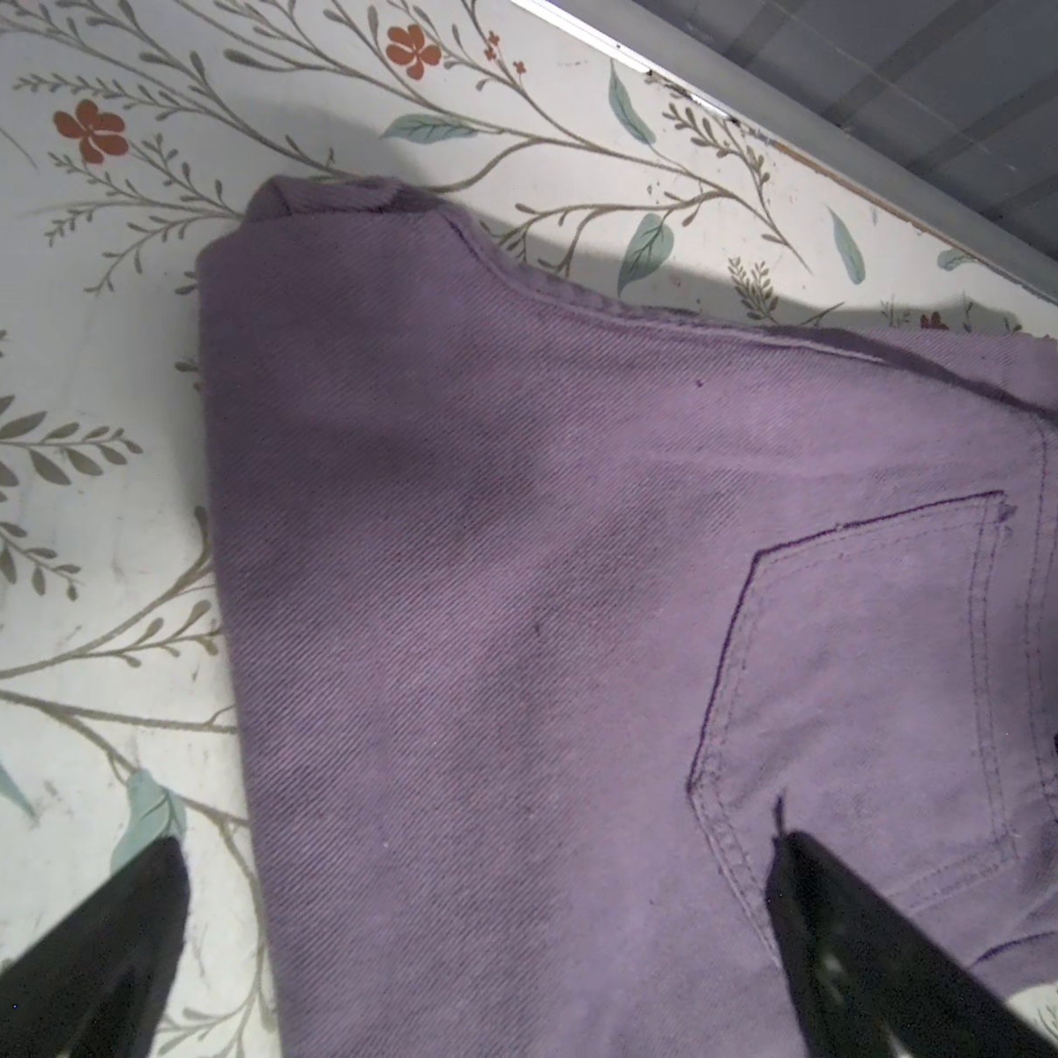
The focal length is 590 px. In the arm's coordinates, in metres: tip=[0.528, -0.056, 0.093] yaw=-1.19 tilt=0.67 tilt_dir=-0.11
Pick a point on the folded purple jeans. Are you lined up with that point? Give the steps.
Folded purple jeans: at (499, 594)
Spot straight below the gripper: (395, 779)
Error right in the image ~ 0.023 m
Error up in the image ~ 0.042 m
Image right, in the arm's axes = (cos(yaw), sin(yaw)) = (cos(-1.19), sin(-1.19)) = (0.372, -0.928)
Image up, in the arm's axes = (-sin(yaw), cos(yaw)) = (0.928, 0.372)
Move = error right * image right + error up * image up = 0.023 * (0.372, -0.928) + 0.042 * (0.928, 0.372) = (0.048, -0.006) m
Target = tip + move = (0.528, -0.056) + (0.048, -0.006) = (0.576, -0.062) m
Distance to move = sqrt(0.048**2 + (-0.006)**2) = 0.048 m
Lined up (within 0.02 m)? 0.048 >= 0.02, so no
